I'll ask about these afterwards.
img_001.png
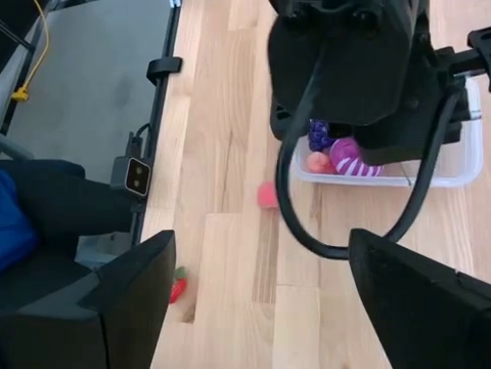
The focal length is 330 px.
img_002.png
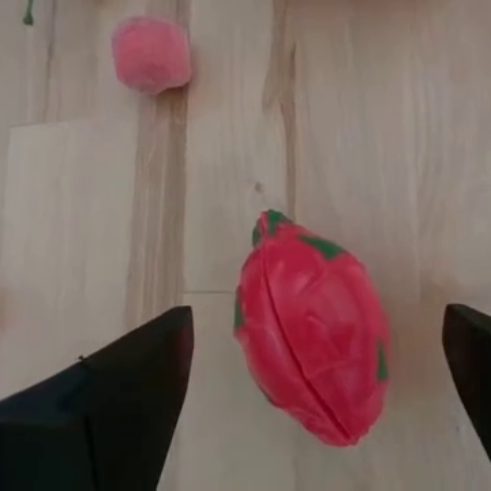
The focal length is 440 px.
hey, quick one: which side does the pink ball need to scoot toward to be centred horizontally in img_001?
left
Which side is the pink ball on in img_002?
left
